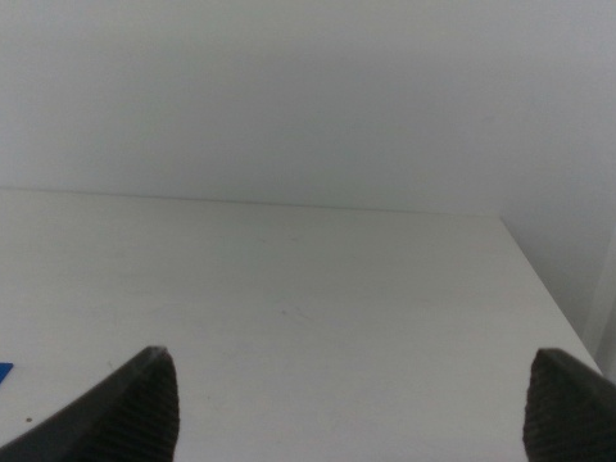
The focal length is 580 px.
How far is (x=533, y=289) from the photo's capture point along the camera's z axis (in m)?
0.519

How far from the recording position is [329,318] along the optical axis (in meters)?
0.456

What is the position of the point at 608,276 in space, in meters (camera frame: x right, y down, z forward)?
(0.351, 0.053, 0.674)

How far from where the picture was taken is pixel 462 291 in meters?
0.506

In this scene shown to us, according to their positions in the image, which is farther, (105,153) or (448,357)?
(105,153)

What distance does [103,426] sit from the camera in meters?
0.087

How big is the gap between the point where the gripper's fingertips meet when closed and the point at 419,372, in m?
0.295

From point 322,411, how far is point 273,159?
35.1cm

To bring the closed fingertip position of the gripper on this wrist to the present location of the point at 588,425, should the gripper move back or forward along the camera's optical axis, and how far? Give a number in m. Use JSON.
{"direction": "back", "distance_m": 0.026}

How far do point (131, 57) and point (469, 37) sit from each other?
348 millimetres

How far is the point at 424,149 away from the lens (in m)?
0.642

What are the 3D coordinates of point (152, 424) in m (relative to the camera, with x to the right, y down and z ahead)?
(-0.028, 0.035, 0.105)

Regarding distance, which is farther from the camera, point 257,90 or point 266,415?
point 257,90

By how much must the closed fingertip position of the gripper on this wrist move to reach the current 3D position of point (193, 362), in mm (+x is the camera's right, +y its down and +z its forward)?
(-87, 57, 277)

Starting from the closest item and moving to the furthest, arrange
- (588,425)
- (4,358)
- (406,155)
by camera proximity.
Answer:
(588,425), (4,358), (406,155)

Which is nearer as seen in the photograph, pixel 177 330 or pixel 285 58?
pixel 177 330

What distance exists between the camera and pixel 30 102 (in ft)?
2.064

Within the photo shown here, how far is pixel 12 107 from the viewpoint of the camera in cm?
63.1

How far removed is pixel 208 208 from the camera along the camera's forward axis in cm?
65.2

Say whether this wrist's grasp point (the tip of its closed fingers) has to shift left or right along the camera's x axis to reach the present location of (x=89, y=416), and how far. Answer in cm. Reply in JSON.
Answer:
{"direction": "left", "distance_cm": 4.2}

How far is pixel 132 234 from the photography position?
1.894 ft

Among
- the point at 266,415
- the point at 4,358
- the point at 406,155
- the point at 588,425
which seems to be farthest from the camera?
the point at 406,155

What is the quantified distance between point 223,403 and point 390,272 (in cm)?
22.6

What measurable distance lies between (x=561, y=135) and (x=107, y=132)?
497 millimetres

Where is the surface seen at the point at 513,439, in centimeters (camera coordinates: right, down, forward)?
(12.2, 12.4, 34.3)

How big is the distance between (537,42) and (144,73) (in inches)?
16.05

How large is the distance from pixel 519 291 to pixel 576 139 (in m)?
0.225
